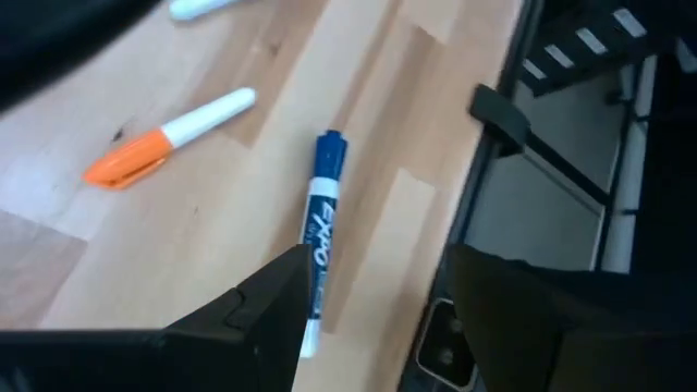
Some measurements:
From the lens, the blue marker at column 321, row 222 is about 18.8 centimeters away.
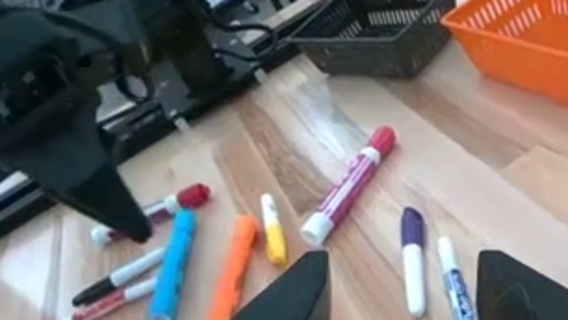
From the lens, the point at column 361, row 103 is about 56.9 centimeters away.
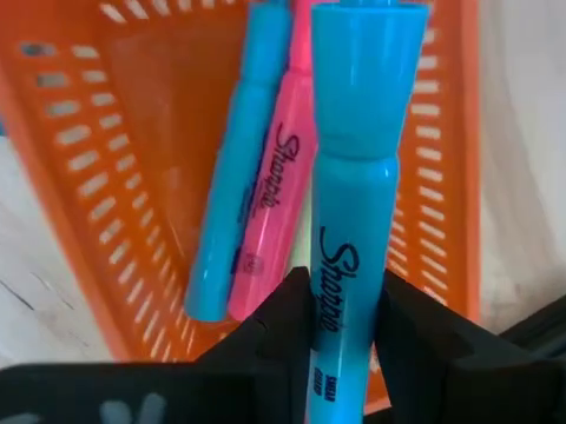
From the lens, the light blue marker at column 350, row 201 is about 7.3 centimeters away.
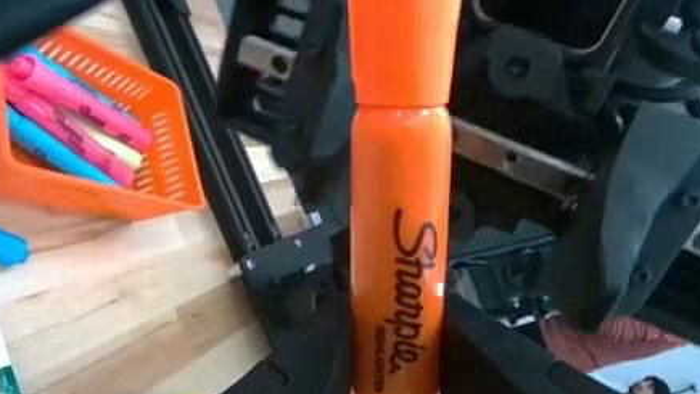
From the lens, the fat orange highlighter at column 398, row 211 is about 8.6 centimeters away.
